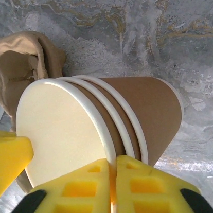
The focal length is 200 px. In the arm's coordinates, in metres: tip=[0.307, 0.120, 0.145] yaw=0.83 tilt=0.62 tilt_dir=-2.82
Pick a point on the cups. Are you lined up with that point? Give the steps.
Cups: pixel (100, 117)
Where the gripper would land if it went straight down: (179, 110)
Error right in the picture ≈ -0.003 m
Error up in the picture ≈ 0.024 m, after correcting for the viewing angle (in raw pixels, the point is below the landing spot)
Picture right, in the arm's axes = (cos(yaw), sin(yaw)) = (cos(0.83), sin(0.83)) = (0.675, 0.738)
Picture up, in the arm's axes = (-sin(yaw), cos(yaw)) = (-0.738, 0.675)
Move = error right * picture right + error up * picture up = -0.003 * (0.675, 0.738) + 0.024 * (-0.738, 0.675) = (-0.020, 0.014) m
Target = tip + move = (0.307, 0.120) + (-0.020, 0.014) = (0.287, 0.134) m
Distance to move = sqrt((-0.020)^2 + 0.014^2) = 0.024 m
Lined up (within 0.02 m)? 0.024 >= 0.02, so no
